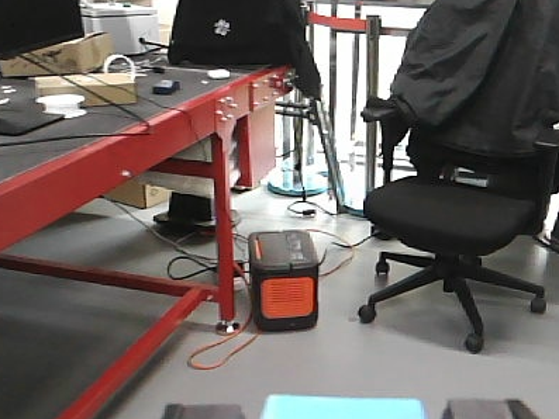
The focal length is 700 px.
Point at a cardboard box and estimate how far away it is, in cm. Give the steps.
Position in the image: (82, 55)
Opposite edges: (10, 76), (111, 46)
Size in pixels = √((111 - 10)² + (76 - 46)²) = 105 px
Real size ≈ 30.7 cm
Depth = focal length × real size / size in pixels = 700 × 30.7 / 105 = 204.7 cm
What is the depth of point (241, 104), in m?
2.108
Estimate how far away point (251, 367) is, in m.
2.095
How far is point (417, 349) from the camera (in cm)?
219.6
